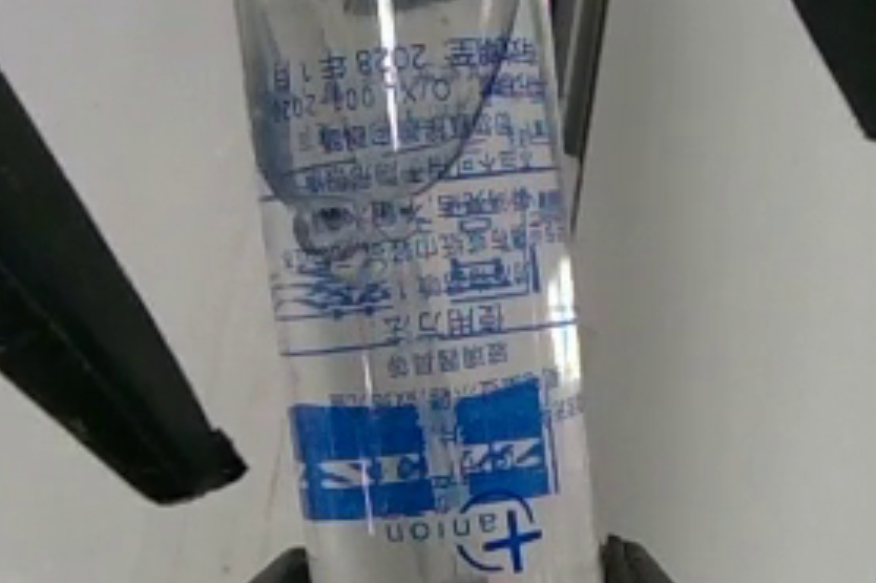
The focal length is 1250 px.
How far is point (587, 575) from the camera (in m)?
0.133
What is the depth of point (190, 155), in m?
0.492
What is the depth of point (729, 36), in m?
0.416
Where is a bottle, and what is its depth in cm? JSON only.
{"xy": [392, 4], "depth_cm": 11.5}
